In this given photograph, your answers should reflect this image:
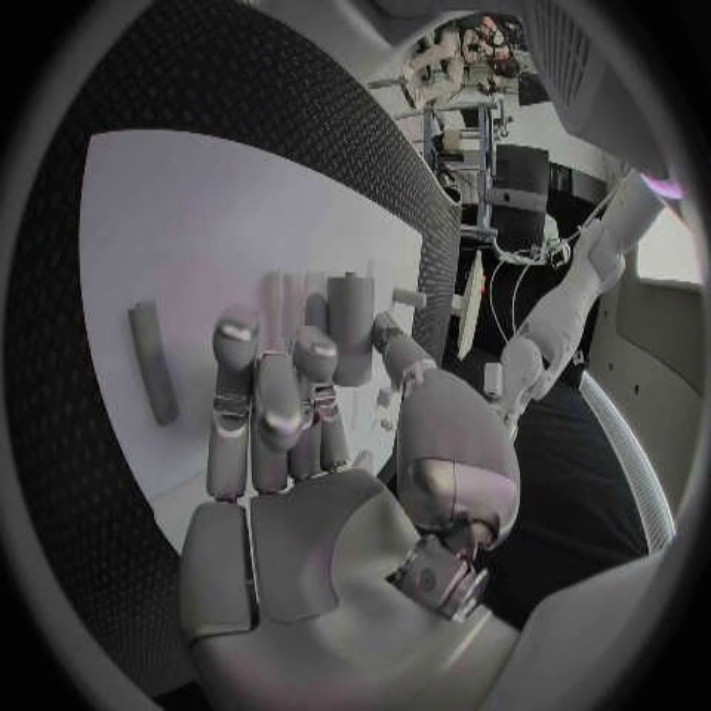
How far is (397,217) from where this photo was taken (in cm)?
23.4

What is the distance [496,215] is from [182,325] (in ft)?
4.450

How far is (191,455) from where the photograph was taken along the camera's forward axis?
0.335 feet

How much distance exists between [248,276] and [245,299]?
0.040 ft

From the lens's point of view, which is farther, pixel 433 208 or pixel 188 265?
pixel 433 208

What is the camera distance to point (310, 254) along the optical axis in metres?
0.144

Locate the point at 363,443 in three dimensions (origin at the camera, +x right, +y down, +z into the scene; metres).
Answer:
(0.020, 0.113, 0.300)

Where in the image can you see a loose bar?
(153, 363)

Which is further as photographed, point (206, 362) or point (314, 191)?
point (314, 191)

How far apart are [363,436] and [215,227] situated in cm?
27.6

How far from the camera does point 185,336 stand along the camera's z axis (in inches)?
3.53

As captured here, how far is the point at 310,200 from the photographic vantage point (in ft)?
0.430

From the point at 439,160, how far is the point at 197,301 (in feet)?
4.397

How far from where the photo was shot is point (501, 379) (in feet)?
1.005

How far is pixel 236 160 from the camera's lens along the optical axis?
0.084 metres

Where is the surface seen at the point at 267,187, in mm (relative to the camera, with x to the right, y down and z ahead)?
(-54, -86, 104)

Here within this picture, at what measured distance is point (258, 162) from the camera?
94 millimetres

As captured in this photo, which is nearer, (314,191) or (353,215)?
(314,191)
